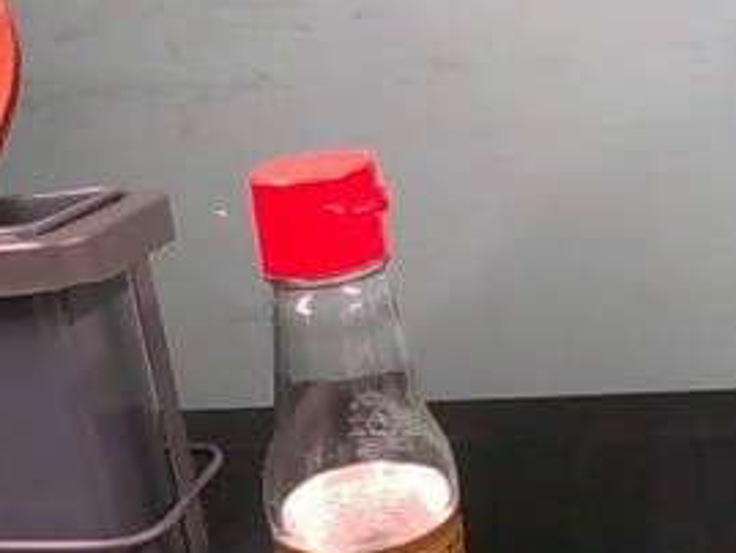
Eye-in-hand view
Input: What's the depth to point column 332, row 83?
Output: Around 32.6 in.
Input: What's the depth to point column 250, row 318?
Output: Around 36.0 in.
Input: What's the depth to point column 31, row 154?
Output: Around 35.3 in.
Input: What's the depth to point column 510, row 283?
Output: Around 33.9 in.
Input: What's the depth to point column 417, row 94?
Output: Around 32.4 in.
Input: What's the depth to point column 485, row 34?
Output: Around 31.4 in.
